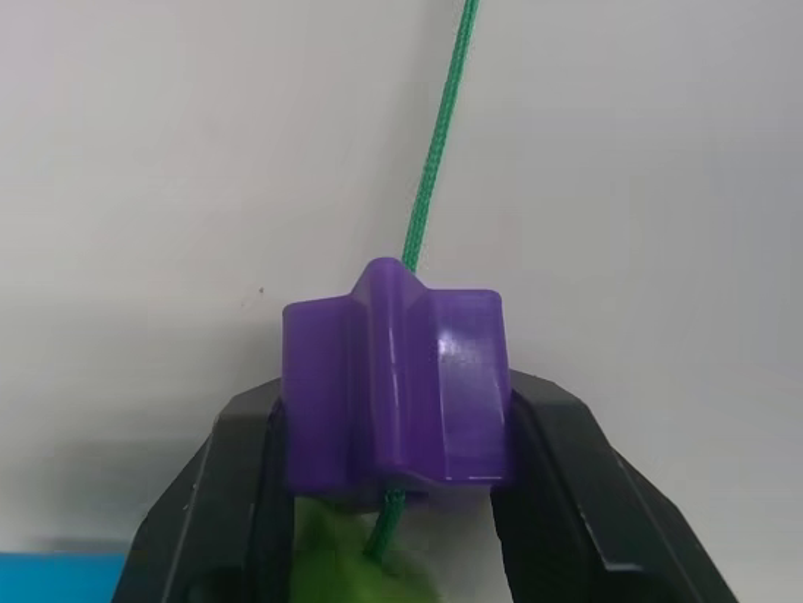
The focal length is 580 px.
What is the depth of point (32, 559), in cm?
8.3
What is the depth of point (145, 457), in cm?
10.2
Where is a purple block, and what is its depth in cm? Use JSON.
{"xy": [398, 382], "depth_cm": 7.3}
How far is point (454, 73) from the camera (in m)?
0.112
